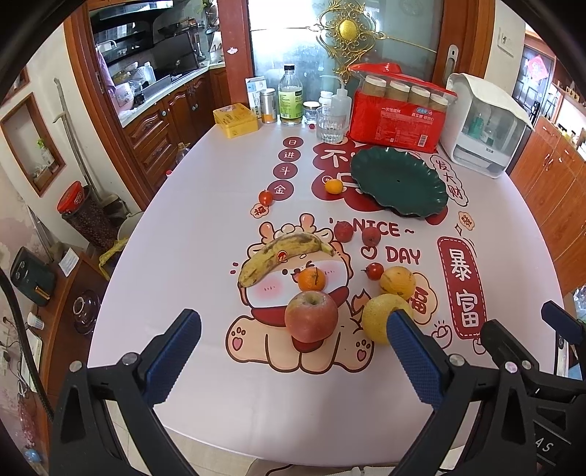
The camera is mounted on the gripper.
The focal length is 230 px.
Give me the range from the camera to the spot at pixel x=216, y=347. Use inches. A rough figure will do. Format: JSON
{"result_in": 11}
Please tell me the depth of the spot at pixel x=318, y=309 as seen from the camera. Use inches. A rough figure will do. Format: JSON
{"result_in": 10}
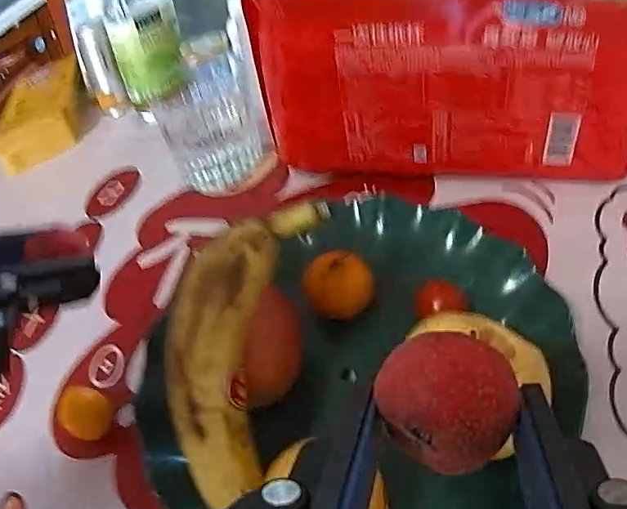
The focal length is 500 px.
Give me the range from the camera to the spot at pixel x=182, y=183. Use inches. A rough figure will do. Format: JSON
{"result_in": 17}
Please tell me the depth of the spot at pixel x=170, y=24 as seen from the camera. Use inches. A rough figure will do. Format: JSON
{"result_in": 18}
